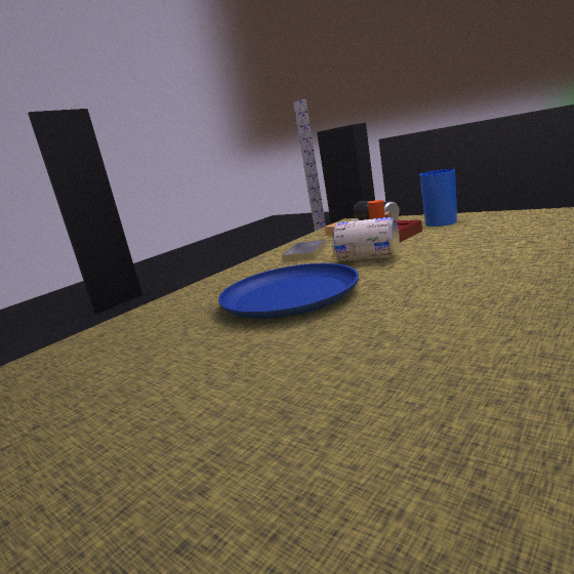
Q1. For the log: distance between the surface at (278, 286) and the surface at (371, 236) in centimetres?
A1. 19.0 centimetres

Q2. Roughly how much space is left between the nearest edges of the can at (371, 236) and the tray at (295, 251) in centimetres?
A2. 6.4 centimetres

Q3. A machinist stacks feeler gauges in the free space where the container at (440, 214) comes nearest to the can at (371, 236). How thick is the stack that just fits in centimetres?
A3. 19.8 centimetres

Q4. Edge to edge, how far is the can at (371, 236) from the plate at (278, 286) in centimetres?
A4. 5.3 centimetres

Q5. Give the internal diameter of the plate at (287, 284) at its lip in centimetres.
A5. 21.6 centimetres

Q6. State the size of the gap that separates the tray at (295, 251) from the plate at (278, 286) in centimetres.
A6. 11.3 centimetres

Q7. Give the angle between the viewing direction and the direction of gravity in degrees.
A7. 73 degrees

